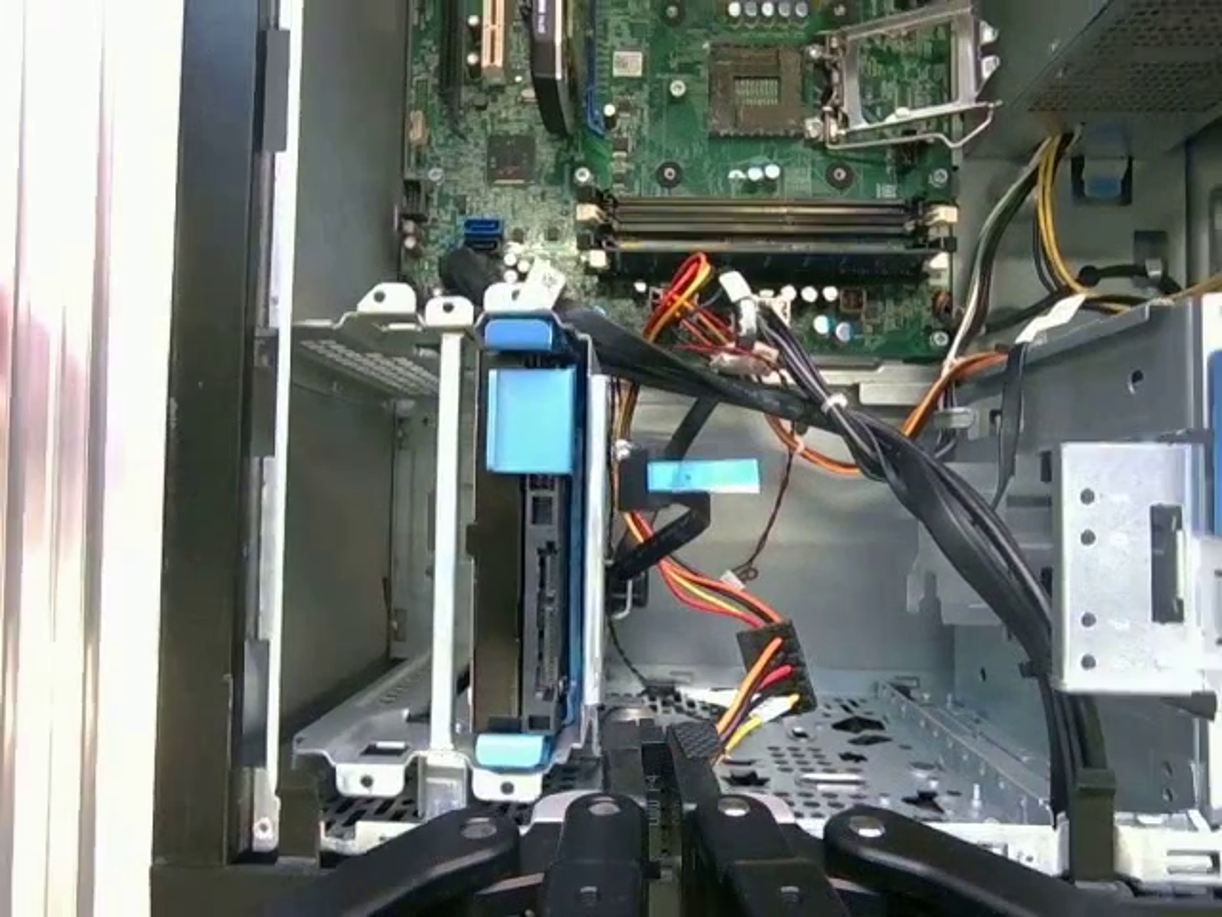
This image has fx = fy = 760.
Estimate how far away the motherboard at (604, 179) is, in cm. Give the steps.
Actual span ≈ 24.4 cm
Endpoints: (405, 179), (953, 179)
Span in the image = 953 − 405 = 548 px
Depth = focal length × actual span ÷ span in the image = 760 × 24.4 ÷ 548 = 33.8 cm
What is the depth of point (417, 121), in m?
0.339
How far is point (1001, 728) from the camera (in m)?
0.285
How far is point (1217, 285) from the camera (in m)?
0.289
